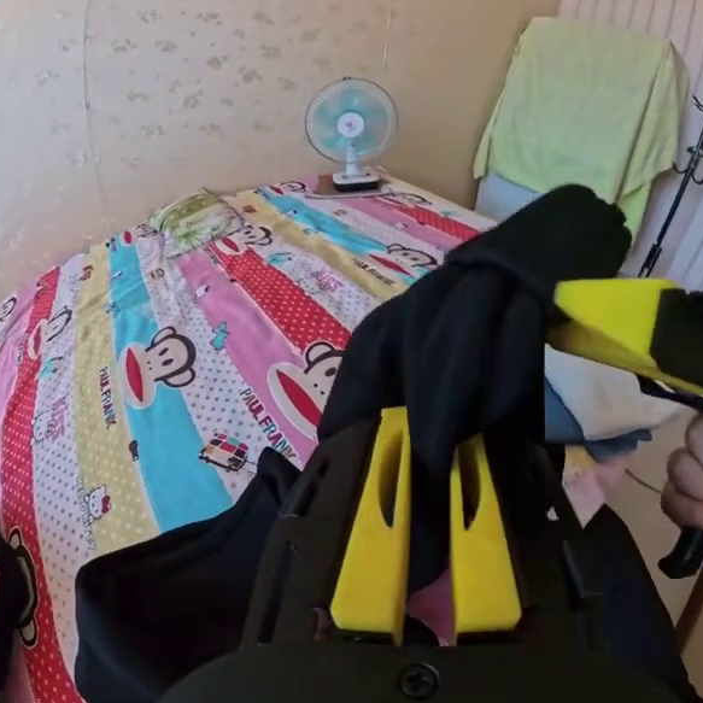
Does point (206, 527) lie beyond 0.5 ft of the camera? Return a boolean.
True
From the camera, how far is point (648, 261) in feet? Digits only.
4.4
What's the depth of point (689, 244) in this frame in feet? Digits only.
4.1
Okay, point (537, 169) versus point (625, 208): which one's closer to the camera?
point (625, 208)
